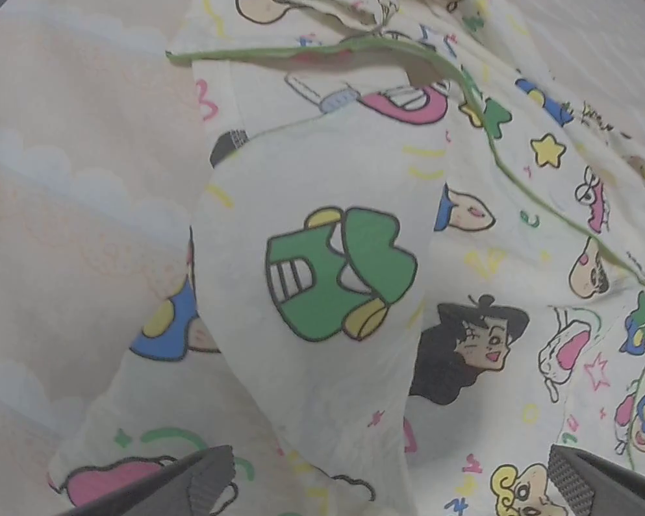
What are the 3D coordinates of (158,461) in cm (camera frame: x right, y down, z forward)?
(-5.5, 6.3, 9.4)

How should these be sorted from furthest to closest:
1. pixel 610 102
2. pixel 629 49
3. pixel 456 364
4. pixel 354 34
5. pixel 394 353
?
1. pixel 629 49
2. pixel 610 102
3. pixel 354 34
4. pixel 456 364
5. pixel 394 353

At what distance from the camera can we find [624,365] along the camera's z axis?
15.3 cm

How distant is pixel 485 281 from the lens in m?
0.146

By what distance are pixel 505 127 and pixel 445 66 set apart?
5.8 cm

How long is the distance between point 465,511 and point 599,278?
159 mm

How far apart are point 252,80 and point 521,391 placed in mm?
194

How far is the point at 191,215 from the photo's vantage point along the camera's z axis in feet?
0.413

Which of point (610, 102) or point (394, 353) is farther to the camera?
point (610, 102)

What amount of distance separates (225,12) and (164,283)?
144mm

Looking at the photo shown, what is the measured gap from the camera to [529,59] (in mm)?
163

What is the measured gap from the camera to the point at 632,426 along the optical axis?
14.3cm

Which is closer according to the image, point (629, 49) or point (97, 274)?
point (97, 274)

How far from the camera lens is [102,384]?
102 millimetres

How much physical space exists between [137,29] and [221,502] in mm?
209

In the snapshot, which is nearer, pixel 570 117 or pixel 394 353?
pixel 394 353

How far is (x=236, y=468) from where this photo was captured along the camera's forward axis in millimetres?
101

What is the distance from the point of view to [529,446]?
0.125 m

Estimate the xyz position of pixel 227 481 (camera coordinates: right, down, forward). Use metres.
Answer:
(-0.031, 0.067, 0.090)

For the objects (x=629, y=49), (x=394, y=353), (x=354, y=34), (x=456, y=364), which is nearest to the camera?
(x=394, y=353)

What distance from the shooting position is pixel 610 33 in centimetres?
33.2

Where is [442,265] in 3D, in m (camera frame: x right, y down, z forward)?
(0.053, 0.003, 0.143)

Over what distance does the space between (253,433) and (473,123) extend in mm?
165
